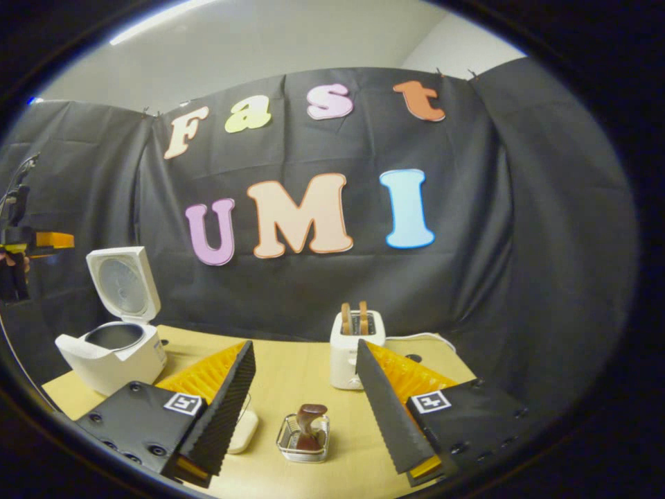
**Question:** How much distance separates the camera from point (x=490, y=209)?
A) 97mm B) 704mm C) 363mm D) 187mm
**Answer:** B) 704mm

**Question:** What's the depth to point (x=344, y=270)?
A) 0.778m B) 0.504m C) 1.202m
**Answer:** A) 0.778m

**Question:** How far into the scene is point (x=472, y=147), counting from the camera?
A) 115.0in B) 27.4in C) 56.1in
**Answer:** B) 27.4in

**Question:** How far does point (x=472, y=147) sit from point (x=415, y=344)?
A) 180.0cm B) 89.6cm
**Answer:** B) 89.6cm

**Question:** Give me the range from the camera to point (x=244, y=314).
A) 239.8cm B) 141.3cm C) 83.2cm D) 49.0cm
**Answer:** C) 83.2cm

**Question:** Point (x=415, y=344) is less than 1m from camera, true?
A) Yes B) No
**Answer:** A) Yes

